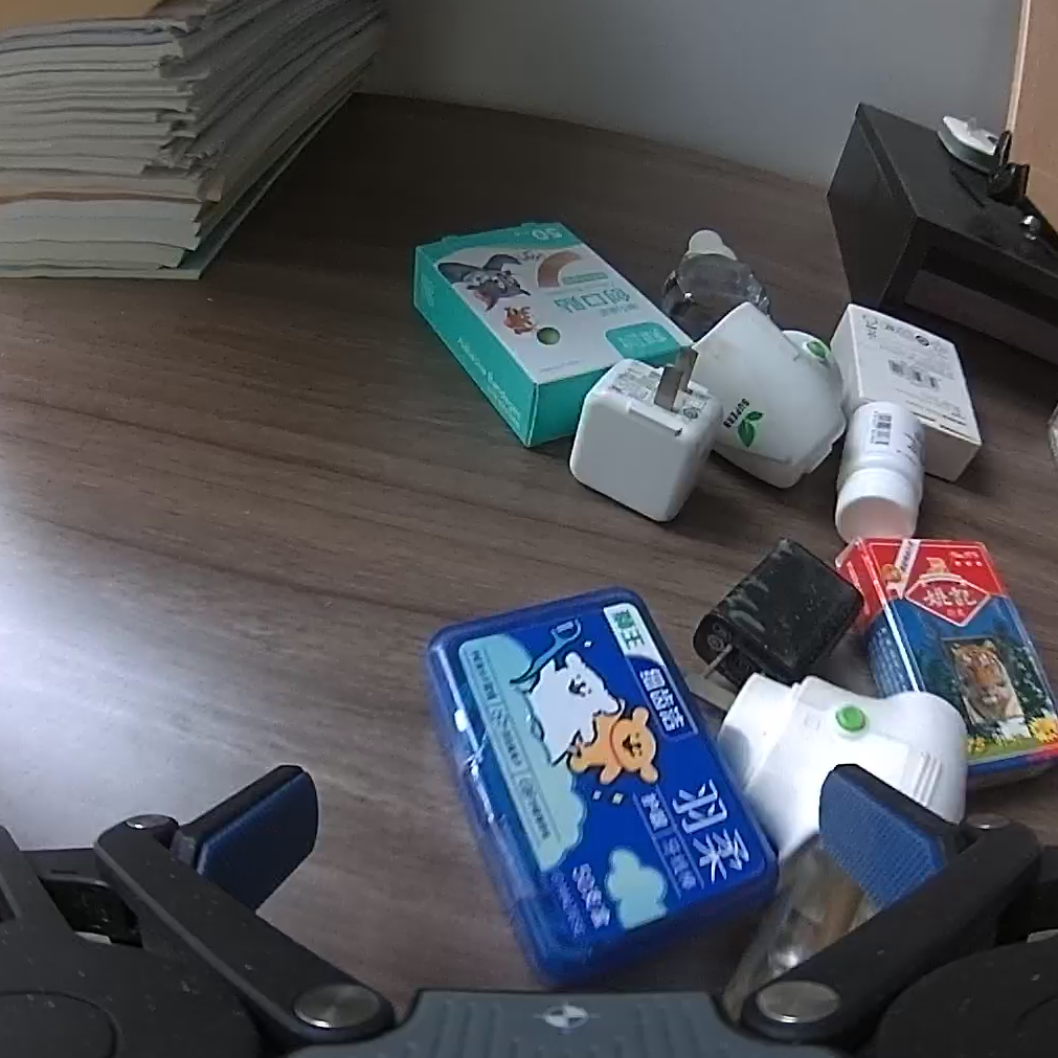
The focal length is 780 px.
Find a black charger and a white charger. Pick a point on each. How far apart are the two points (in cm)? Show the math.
Black charger: pixel (780, 624), depth: about 21.8 cm
White charger: pixel (644, 441), depth: about 23.8 cm
Difference across the image: about 6.7 cm
Depth difference = 23.8 - 21.8 = 2.0 cm
Straight-line distance = sqrt(difference across the image^2 + depth difference^2) = sqrt(6.7^2 + 2.0^2) = 7.0 cm
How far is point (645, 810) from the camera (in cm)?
15.5
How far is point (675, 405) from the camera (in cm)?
23.5
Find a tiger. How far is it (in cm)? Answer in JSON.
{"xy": [963, 655], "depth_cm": 22.6}
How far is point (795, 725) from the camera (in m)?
0.18
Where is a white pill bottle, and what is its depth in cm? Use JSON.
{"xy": [879, 467], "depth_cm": 25.6}
